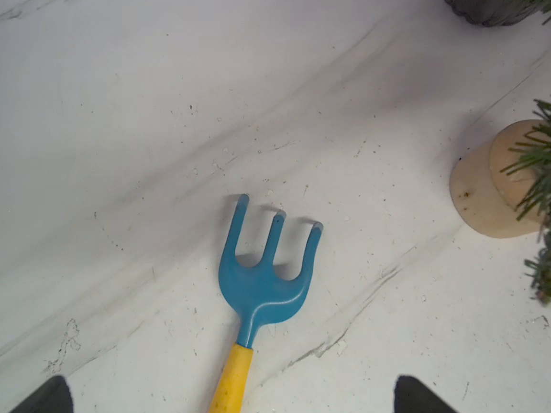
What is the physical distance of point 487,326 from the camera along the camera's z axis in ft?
0.894

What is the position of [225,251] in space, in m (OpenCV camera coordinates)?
(-0.042, 0.034, 0.257)

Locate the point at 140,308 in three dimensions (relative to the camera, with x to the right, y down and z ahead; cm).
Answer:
(-11.2, 7.9, 25.4)

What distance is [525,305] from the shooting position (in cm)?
27.9

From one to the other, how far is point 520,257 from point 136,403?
1.073ft

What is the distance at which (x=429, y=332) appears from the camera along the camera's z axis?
0.879ft

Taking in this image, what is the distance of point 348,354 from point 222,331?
0.330 feet

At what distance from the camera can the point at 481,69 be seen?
0.332 meters

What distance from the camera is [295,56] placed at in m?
0.323

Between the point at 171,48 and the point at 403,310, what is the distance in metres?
0.310

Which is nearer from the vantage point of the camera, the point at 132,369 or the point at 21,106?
the point at 132,369

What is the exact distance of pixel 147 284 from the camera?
259 millimetres

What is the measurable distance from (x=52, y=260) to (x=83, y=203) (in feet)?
0.171

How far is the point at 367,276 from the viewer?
27.5 cm

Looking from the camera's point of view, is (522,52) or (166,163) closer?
(166,163)

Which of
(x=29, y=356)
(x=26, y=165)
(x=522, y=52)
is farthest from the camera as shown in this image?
(x=522, y=52)

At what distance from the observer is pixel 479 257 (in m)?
0.286

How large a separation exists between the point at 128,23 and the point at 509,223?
0.383m

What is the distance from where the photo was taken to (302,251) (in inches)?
10.86

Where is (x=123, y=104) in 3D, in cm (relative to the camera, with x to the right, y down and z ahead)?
(-14.8, -9.2, 29.7)

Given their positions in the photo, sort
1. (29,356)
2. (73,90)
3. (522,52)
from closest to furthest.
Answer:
1. (29,356)
2. (73,90)
3. (522,52)

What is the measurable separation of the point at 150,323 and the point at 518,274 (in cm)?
30.1
